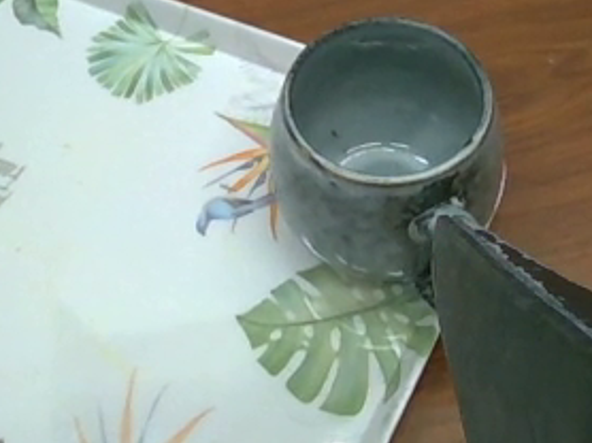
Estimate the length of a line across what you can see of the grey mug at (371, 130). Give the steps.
Physical span ≈ 10.2 cm
Edge pixels: (334, 262), (402, 20)
Apparent span = √((402 − 334)² + (262 − 20)²) = 251 px
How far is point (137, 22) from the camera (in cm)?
48.4
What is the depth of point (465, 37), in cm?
44.5
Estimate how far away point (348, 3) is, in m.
0.473
